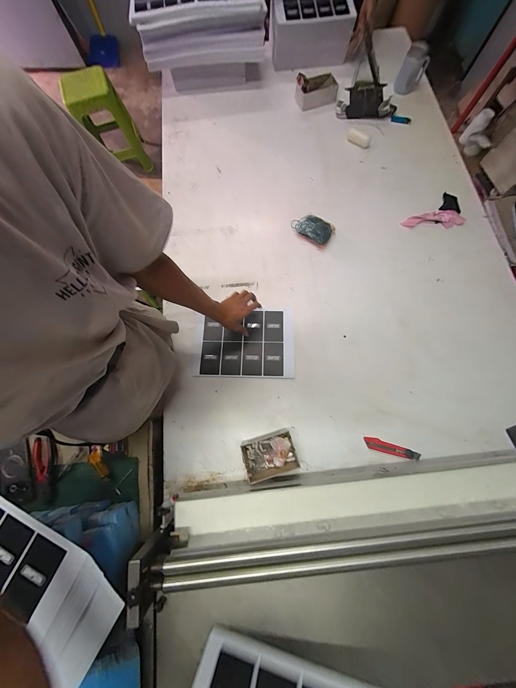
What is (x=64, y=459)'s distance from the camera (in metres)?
0.60

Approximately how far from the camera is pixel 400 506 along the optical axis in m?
0.54

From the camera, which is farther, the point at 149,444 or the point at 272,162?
the point at 272,162

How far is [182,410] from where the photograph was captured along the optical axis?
28.36 inches

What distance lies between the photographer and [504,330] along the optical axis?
0.79m

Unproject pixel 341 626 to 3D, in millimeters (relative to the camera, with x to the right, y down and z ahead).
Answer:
(147, 494, 410)

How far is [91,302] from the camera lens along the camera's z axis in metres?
0.26

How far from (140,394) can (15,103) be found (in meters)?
0.46

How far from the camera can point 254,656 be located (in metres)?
0.38

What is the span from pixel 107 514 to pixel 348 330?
2.617 feet

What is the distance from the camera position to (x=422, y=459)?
667 millimetres

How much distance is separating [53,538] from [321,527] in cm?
51.3

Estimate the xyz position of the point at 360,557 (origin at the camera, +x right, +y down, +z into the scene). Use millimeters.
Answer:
(187, 390, 428)

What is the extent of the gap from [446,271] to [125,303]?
1023 mm

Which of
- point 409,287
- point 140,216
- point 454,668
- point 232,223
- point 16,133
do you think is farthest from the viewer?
point 232,223

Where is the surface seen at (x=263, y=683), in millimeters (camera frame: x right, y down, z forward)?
(9, 514, 355)

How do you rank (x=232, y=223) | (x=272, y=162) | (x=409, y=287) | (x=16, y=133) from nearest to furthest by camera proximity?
(x=16, y=133) < (x=409, y=287) < (x=232, y=223) < (x=272, y=162)

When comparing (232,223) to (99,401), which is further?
(232,223)

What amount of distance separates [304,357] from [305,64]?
143.8 cm

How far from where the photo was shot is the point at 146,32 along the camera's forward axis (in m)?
0.95

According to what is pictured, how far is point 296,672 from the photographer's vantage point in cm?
36.1

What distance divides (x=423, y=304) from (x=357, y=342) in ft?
0.92

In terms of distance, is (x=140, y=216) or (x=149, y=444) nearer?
(x=140, y=216)
